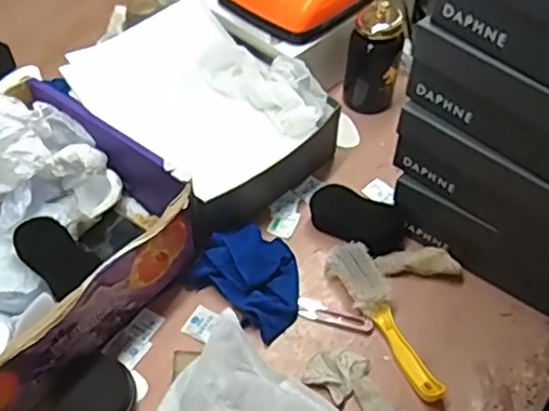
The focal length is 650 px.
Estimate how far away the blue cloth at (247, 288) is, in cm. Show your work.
Edge pixels: (208, 242), (297, 316)
Physical size across the line of sight ≈ 14.8 cm
Apparent size = √((297 - 208)² + (316 - 242)²) = 116 px
Distance from the camera = focal length · physical size / apparent size = 650 · 14.8 / 116 = 82.9 cm
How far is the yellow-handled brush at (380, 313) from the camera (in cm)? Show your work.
Edge pixels: (335, 246), (445, 395)
Physical size across the line of sight ≈ 22.6 cm
Apparent size = √((445 - 335)² + (395 - 246)²) = 185 px
Distance from the camera = focal length · physical size / apparent size = 650 · 22.6 / 185 = 79.4 cm
